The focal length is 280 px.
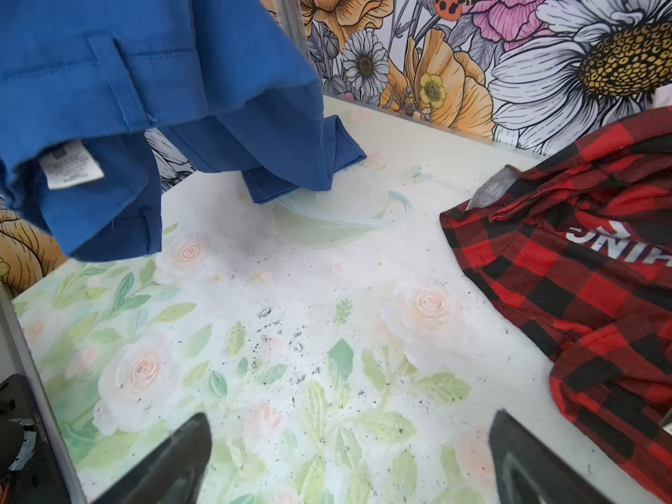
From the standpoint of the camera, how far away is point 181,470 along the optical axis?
76mm

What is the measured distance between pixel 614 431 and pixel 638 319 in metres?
0.100

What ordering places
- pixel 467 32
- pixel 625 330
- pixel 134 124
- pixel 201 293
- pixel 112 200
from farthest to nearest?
1. pixel 467 32
2. pixel 201 293
3. pixel 625 330
4. pixel 112 200
5. pixel 134 124

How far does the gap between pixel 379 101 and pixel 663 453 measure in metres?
0.686

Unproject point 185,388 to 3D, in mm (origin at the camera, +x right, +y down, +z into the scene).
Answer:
(-178, 153, 339)

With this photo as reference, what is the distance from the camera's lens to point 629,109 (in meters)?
0.381

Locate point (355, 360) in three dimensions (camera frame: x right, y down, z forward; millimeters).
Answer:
(24, 118, 321)

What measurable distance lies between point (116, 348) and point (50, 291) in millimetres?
196

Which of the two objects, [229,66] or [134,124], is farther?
[229,66]

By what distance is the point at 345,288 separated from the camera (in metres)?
0.380

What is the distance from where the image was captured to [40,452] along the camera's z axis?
317 mm

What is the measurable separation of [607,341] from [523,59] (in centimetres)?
40.0

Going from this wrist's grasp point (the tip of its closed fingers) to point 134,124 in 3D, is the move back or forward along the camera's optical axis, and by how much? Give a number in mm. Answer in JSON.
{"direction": "forward", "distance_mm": 90}

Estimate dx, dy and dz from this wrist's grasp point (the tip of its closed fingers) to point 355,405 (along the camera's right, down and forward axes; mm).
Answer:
(18, 99, 202)

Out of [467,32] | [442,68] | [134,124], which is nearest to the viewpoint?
[134,124]

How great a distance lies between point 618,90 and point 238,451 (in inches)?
25.14

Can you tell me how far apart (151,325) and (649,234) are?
1.967ft

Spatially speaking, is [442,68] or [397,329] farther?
[442,68]

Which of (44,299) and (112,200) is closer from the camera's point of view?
(112,200)

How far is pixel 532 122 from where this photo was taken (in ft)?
1.551

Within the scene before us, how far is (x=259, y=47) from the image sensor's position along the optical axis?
8.71 inches

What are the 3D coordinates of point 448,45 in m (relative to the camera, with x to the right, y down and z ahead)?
(0.197, -0.334, 0.495)

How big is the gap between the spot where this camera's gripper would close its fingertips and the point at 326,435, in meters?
0.227

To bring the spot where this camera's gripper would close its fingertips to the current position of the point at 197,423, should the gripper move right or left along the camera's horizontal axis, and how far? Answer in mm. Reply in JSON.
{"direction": "left", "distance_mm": 46}

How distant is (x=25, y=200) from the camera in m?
0.200

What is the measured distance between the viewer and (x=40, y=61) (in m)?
0.162

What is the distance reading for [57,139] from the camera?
17.2cm
